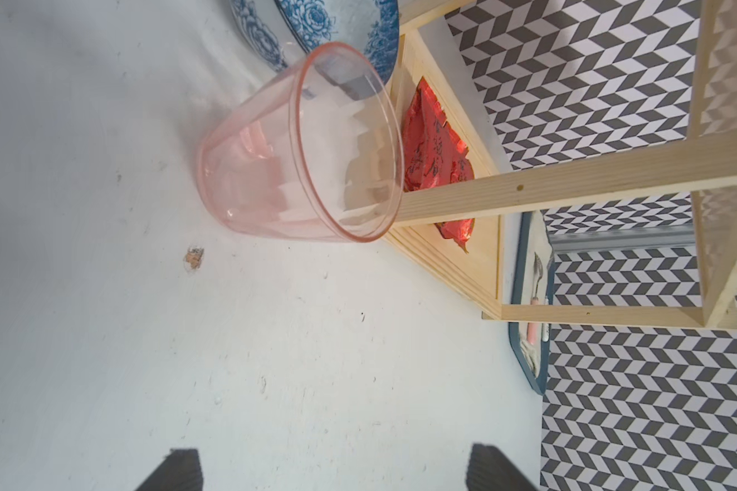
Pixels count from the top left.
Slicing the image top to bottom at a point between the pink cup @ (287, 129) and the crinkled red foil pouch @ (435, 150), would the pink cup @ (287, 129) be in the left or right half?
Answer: left
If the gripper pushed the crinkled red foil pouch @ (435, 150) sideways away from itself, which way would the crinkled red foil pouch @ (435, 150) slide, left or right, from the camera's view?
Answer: right
